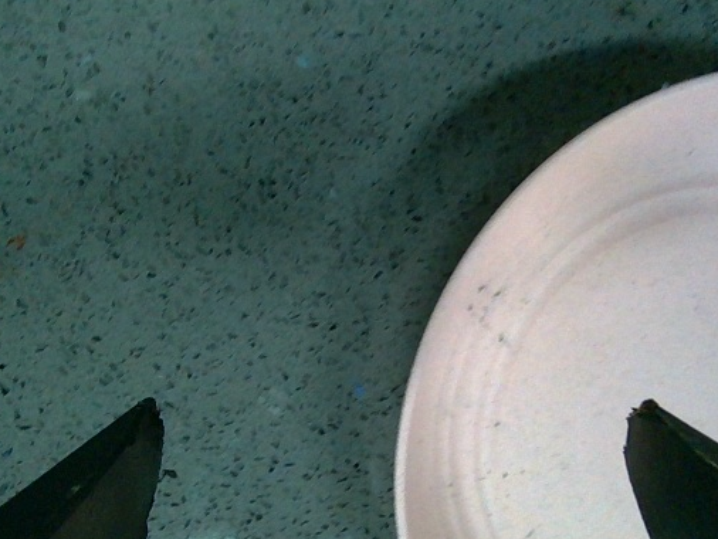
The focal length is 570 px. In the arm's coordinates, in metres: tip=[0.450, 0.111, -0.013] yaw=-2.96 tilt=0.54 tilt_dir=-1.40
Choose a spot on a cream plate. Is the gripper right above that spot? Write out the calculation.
Cream plate: at (632, 278)
Going straight down, the gripper lands at: (365, 375)
Offset right in the image: about 0.082 m
Offset up in the image: about 0.033 m
Image right, in the arm's axes = (cos(yaw), sin(yaw)) = (cos(-2.96), sin(-2.96)) = (-0.984, -0.181)
Image up, in the arm's axes = (-sin(yaw), cos(yaw)) = (0.181, -0.984)
Move = offset right * image right + offset up * image up = 0.082 * (-0.984, -0.181) + 0.033 * (0.181, -0.984) = (-0.075, -0.047) m
New position = tip + move = (0.450, 0.111) + (-0.075, -0.047) = (0.375, 0.064) m
Length of the move = sqrt((-0.075)^2 + (-0.047)^2) = 0.089 m
Lined up (within 0.02 m)? 0.089 >= 0.02, so no
